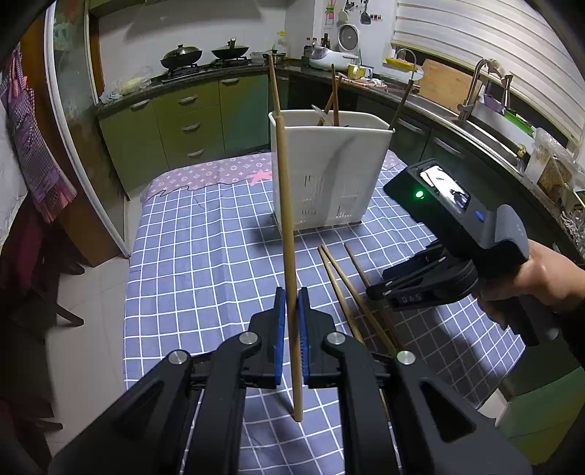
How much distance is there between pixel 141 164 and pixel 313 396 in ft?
5.77

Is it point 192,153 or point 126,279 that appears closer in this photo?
point 126,279

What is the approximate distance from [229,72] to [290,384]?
5.649 ft

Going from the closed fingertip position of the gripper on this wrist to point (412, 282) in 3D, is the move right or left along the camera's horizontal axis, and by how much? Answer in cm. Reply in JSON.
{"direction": "right", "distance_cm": 10.2}

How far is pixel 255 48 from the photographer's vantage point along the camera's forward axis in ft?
5.02

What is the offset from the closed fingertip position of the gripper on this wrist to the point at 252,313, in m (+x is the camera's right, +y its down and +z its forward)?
(-0.042, 0.049, 0.112)

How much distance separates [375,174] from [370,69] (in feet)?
4.77

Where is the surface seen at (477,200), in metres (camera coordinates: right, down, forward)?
(0.163, -0.035, 0.143)

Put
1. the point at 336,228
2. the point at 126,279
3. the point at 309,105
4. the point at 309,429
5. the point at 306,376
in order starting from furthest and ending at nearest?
the point at 309,105, the point at 126,279, the point at 336,228, the point at 309,429, the point at 306,376

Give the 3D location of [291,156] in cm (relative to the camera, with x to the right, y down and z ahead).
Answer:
(0.2, -8.8, 22.8)

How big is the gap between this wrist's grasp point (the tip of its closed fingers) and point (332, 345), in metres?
0.06

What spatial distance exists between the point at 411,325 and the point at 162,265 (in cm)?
33.7

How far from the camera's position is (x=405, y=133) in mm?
781

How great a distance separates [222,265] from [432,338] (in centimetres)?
28.7

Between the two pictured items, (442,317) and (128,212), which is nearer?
(442,317)

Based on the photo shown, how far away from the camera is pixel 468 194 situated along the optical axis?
0.482 ft

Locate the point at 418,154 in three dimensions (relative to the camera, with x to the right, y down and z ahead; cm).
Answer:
(53.1, -35.6, 77.6)

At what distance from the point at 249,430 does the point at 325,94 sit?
1349 mm

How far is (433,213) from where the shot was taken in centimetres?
13.5

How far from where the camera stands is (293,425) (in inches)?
6.40

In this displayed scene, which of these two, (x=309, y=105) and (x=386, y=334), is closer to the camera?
(x=386, y=334)

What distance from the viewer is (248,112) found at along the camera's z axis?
5.059ft

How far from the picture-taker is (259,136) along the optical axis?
176.7 cm

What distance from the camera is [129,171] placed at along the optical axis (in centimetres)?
130.8

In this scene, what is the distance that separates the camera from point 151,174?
56.82 inches

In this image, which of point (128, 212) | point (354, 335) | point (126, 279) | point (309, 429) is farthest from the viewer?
point (128, 212)

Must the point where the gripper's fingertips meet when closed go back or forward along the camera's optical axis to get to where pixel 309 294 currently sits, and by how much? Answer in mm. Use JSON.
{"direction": "forward", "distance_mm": 132}
